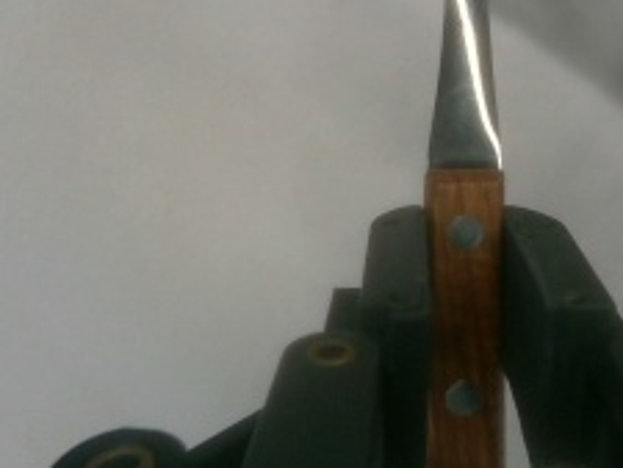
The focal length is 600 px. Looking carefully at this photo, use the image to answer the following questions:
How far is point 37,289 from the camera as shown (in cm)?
21.1

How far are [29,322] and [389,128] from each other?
0.429 feet

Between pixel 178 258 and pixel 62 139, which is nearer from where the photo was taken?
pixel 178 258

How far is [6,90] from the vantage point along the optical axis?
233mm

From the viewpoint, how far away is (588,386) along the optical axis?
0.066 meters

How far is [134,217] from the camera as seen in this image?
8.15 inches

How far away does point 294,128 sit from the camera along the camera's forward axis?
7.80 inches

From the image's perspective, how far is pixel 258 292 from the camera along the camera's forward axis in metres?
0.190

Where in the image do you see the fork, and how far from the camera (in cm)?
(461, 297), 8.6 cm

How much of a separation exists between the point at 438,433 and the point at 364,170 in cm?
11.6

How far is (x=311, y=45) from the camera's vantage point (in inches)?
7.99

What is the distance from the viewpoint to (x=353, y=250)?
0.606 ft

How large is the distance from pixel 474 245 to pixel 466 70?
26 mm

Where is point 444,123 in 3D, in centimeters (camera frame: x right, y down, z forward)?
(2.0, -1.7, 8.8)

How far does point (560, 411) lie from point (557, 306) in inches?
0.49

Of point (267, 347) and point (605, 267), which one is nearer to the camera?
point (605, 267)

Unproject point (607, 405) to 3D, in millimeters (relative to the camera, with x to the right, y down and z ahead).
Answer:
(32, 19, 61)

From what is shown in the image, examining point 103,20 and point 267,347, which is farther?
point 103,20
